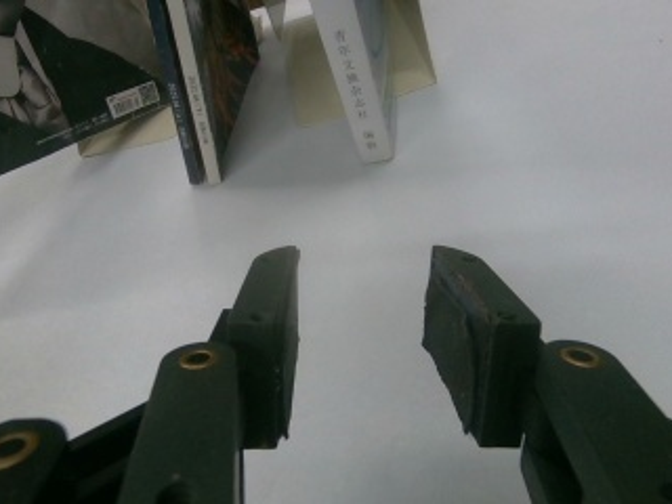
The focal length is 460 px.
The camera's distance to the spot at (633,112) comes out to 208 millimeters.
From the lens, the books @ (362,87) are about 201 millimeters away.
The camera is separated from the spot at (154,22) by 197 millimeters.
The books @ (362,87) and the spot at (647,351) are 147 millimeters apart.
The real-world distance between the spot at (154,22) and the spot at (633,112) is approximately 217 millimeters.
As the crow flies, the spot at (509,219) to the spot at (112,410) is 188 millimeters.
